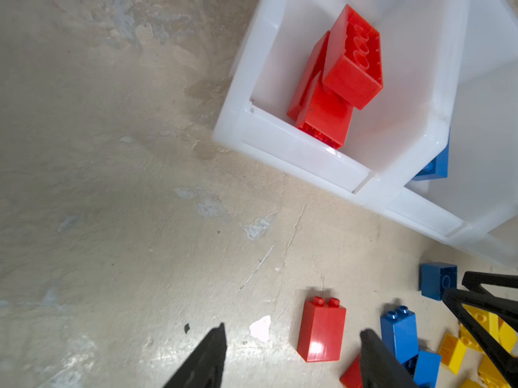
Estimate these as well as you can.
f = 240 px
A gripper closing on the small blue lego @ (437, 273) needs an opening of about 41 millimetres.
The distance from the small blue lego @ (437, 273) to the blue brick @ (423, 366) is 87 millimetres.
